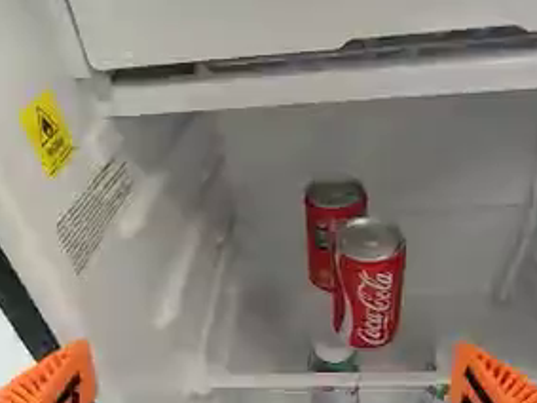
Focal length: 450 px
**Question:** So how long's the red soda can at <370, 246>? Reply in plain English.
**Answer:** Approximately 109 mm.

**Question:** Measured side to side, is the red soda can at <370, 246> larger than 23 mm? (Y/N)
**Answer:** Y.

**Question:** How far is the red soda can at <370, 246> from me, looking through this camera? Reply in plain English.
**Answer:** Roughly 347 mm.

